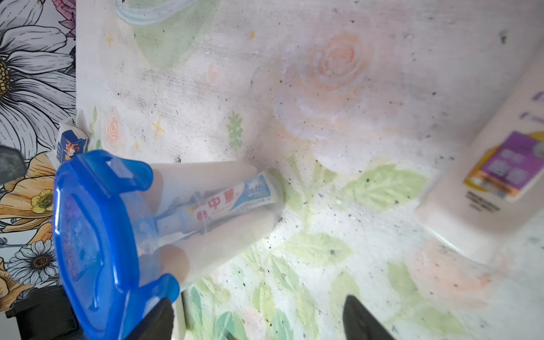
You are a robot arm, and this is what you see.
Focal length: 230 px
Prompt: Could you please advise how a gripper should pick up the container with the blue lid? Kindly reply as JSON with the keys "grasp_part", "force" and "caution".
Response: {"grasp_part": "the sides of the container's body", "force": "gentle but firm", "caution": "avoid pulling on the lid or its clips, as it might come open"}

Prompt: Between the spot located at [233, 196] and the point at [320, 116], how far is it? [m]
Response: roughly 0.092 metres

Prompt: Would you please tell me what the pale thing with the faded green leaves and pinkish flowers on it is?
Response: It is a floral-patterned cloth or covering that the objects are resting on.

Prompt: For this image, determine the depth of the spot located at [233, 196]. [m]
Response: roughly 0.174 metres

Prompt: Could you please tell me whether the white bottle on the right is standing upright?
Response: No, the white bottle is lying on its side.

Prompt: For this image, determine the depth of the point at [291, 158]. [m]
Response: roughly 0.205 metres

